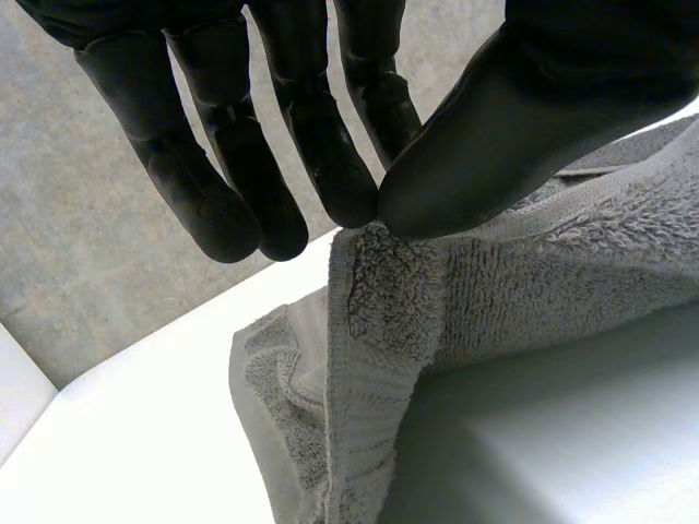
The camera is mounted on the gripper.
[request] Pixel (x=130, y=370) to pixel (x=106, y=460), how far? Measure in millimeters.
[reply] 232 millimeters
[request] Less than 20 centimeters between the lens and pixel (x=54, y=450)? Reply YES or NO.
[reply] NO
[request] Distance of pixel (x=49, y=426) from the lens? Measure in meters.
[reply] 0.535 meters
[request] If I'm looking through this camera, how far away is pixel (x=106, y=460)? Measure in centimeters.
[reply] 37.7 centimeters
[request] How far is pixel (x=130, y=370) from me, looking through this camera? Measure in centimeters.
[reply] 59.1 centimeters
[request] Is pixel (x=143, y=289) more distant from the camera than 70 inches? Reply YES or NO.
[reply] NO
